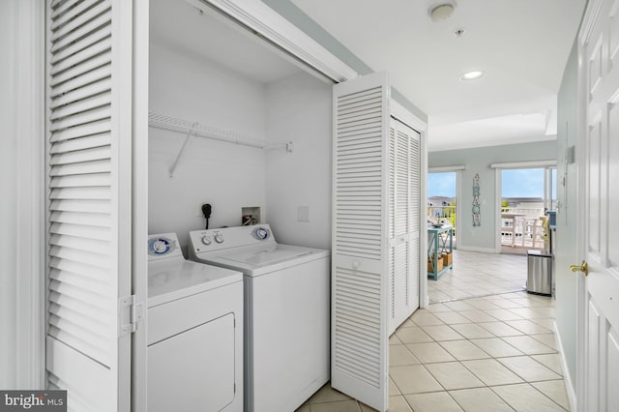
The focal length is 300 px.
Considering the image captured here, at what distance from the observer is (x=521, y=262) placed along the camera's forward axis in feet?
19.6

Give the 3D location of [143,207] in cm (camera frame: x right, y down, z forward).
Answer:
(-48, 0, 88)

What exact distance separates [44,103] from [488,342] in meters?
3.43

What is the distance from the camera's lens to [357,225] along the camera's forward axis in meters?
1.96

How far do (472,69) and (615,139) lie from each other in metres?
1.70

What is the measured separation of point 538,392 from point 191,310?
2344mm

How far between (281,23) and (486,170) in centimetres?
688

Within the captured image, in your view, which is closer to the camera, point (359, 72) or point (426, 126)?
point (359, 72)

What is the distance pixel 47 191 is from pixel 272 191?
165cm

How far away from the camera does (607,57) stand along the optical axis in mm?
1159

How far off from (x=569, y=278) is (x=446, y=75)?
5.93 feet

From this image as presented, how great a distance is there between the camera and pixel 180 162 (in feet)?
6.72

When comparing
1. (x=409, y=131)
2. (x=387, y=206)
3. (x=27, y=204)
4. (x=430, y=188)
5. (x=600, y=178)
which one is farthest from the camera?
(x=430, y=188)

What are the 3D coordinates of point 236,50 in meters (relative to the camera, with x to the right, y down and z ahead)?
(-0.50, -1.06, 2.07)

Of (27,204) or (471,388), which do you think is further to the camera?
(471,388)

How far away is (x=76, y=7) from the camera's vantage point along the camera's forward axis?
3.06 ft

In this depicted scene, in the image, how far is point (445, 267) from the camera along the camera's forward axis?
521 cm

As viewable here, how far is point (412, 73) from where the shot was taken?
2549 mm

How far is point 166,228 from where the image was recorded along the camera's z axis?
78.2 inches

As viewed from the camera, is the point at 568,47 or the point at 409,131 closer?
the point at 568,47

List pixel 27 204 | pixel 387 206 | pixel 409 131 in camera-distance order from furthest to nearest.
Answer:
pixel 409 131 > pixel 387 206 > pixel 27 204

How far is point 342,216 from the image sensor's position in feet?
6.67

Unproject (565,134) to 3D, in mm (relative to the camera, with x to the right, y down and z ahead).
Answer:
(1980, -550, 2338)
